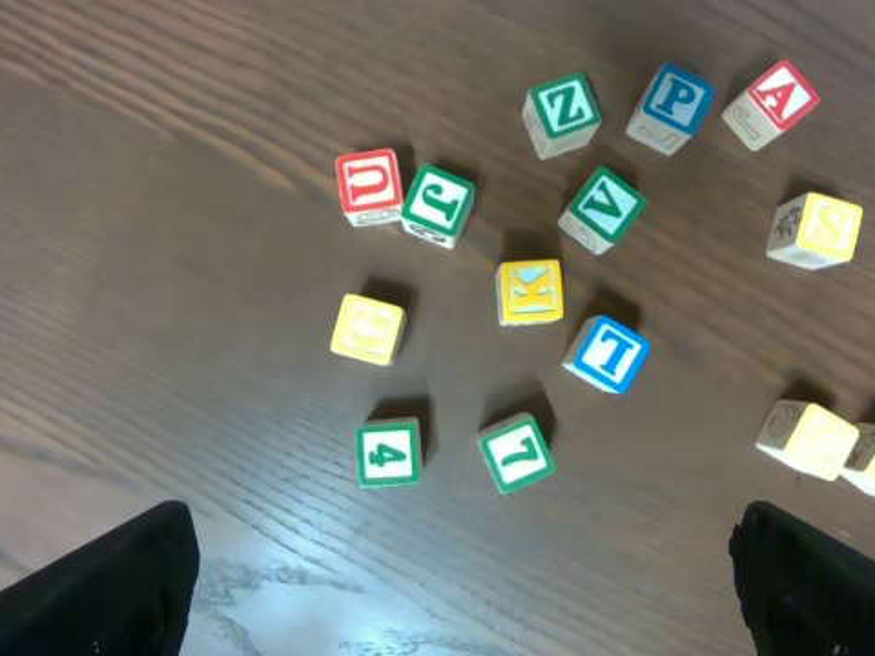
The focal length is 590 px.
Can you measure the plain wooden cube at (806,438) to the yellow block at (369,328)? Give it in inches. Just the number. 9
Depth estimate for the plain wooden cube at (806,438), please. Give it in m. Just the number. 0.29
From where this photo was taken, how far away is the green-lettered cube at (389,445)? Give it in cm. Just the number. 29
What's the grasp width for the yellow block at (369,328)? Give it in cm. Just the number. 3
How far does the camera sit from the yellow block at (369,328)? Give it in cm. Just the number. 29
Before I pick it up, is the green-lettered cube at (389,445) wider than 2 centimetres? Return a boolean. True
